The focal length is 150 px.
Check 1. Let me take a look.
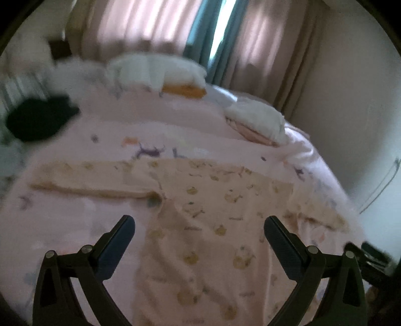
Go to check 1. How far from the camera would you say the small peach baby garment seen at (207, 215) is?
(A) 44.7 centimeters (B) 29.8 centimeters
B
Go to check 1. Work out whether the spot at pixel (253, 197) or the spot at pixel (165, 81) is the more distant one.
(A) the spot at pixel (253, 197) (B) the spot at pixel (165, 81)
B
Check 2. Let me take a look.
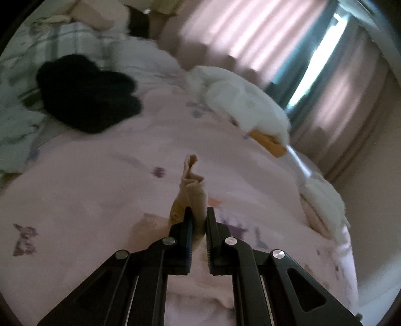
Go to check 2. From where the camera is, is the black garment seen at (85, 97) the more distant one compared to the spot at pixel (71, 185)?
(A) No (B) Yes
B
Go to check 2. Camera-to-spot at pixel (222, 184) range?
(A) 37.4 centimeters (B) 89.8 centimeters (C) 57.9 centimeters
A
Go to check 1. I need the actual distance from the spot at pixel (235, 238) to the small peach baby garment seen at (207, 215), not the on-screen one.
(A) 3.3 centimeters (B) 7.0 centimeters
B
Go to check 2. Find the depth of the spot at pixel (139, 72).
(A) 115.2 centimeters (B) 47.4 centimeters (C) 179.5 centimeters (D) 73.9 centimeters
B
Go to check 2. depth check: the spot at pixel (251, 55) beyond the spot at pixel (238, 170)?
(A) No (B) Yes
B
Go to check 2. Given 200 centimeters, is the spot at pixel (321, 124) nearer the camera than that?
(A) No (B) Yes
B
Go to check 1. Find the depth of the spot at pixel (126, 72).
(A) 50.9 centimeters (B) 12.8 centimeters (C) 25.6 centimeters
A
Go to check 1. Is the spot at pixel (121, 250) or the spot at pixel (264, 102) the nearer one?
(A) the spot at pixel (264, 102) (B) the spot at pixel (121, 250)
B
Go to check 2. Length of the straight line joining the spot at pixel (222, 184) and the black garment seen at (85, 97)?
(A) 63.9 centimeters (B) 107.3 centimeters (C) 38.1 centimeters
C
